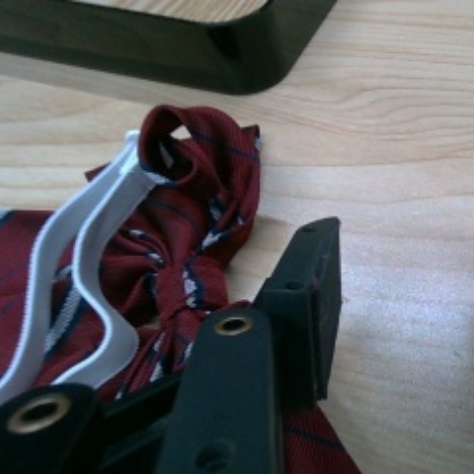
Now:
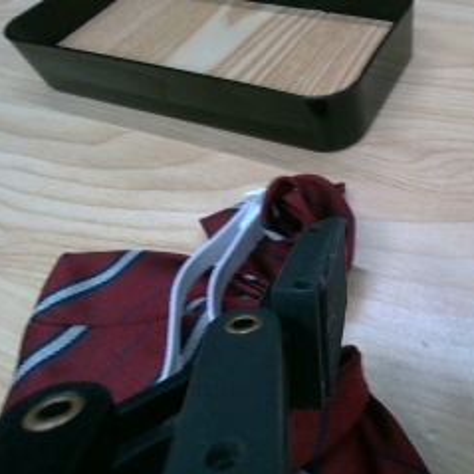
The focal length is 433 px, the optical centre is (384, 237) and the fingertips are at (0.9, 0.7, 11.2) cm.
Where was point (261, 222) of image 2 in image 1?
[141, 163]
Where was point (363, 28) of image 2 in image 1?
out of view
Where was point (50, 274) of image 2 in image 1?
out of view
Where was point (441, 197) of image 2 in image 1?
[369, 138]
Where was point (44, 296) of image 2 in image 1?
out of view
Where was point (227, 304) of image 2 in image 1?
[105, 264]
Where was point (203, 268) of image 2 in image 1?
[76, 224]
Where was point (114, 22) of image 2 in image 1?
out of view
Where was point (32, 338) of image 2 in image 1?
out of view
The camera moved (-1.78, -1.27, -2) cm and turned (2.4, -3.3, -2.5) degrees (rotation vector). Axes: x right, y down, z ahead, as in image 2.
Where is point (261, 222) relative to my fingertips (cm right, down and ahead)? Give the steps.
In image 1: (141, 163)
Lens distortion: small
Without the rotation = (141, 163) rotated by (-2.4, 3.3, 2.5) degrees = (177, 174)
Shift in x = 177 − 261 = -84 px
Pixels from centre = 177 − 384 = -207 px
Depth = (focal length × move right − pixels from centre × move ahead) / shift = (433 × (-1.78) − (-207) × (-2)) / (-84) = (-770.74 − 414) / (-84) = -1184.74 / (-84) = 14.1 cm
Right of the camera = (x − centre x) × depth / focal length = (261 − 384) × 14.1 / 433 = -4.0 cm
Down from the camera = (y − centre y) × depth / focal length = (222 − 237) × 14.1 / 433 = -0.5 cm
Offset = (right, down, depth) − fingertips = (-4.0, -0.5, 14.1) − (0.9, 0.7, 11.2) = (-4.9, -1.2, 2.9) cm
Between the fingers? no
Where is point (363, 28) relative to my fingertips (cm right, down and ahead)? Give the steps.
In image 1: out of view, so can't triangulate
Estimated depth ≈ 23.2 cm
Right of the camera = (x − centre x) × depth / focal length = (363 − 384) × 23.2 / 433 = -1.1 cm
Down from the camera = (y − centre y) × depth / focal length = (28 − 237) × 23.2 / 433 = -11.2 cm
Offset = (right, down, depth) − fingertips = (-1.1, -11.2, 23.2) − (0.9, 0.7, 11.2) = (-2.0, -11.9, 12.0) cm
Between the fingers? no
